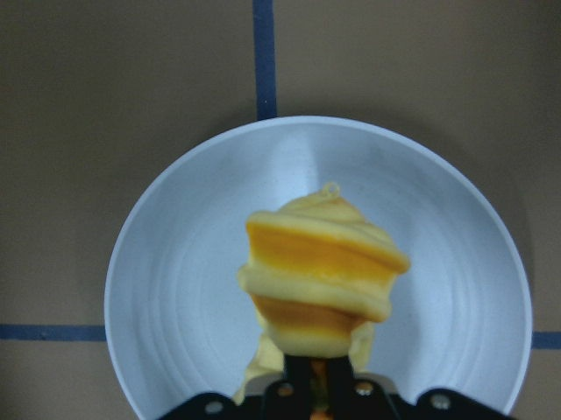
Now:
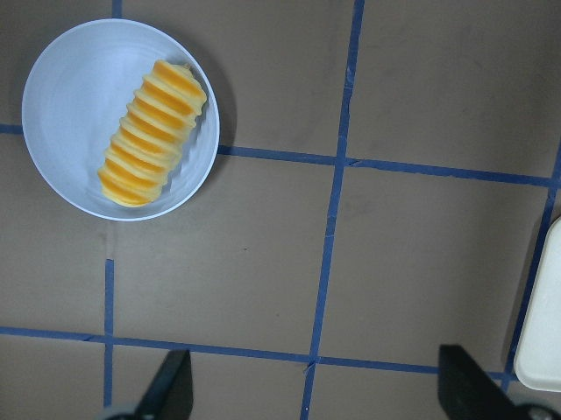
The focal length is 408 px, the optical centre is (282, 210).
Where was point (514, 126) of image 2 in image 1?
out of view
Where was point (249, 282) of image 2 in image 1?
out of view
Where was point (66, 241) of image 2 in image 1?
out of view
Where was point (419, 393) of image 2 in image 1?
out of view
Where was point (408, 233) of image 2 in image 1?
out of view
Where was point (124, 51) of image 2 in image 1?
[288, 170]
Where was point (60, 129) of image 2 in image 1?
[176, 330]
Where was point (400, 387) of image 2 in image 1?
out of view
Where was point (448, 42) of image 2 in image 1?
out of view
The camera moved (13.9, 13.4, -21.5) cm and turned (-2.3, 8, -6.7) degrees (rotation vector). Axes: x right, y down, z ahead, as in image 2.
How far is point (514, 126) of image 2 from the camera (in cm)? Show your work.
In image 1: out of view, so can't triangulate
Depth by eye ≈ 43.5 cm
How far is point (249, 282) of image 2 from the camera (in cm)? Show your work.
In image 1: out of view, so can't triangulate
Depth by eye ≈ 47.4 cm
